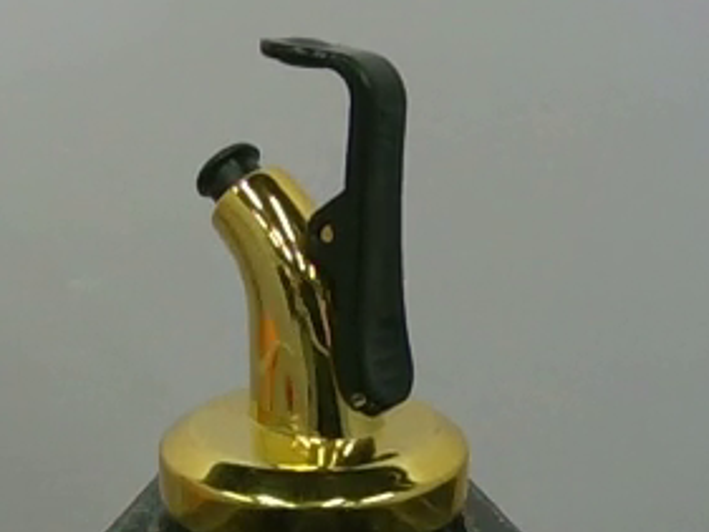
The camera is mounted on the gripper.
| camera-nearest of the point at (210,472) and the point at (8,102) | the point at (210,472) |
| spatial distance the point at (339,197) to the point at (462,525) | 4.0 cm |
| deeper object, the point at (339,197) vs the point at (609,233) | the point at (609,233) |
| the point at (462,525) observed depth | 11.2 cm |
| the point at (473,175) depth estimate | 30.0 cm |
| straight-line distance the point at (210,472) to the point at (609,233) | 22.1 cm |
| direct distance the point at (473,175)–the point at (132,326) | 11.5 cm |
